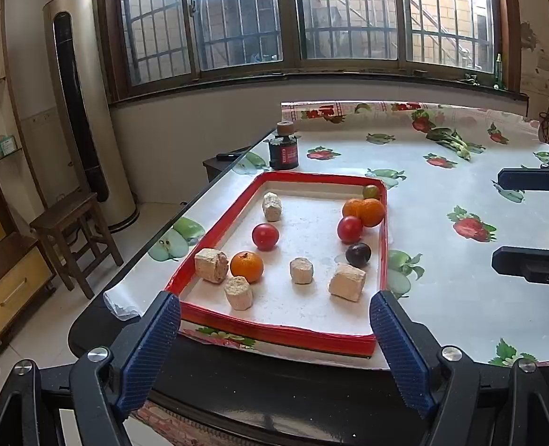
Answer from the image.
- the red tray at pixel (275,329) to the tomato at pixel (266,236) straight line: 5.6 in
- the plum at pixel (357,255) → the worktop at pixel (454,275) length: 4.7 in
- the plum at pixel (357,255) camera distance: 11.9 in
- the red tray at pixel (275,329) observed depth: 8.6 in
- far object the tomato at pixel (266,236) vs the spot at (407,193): The spot at (407,193)
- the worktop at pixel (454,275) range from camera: 11.1 in
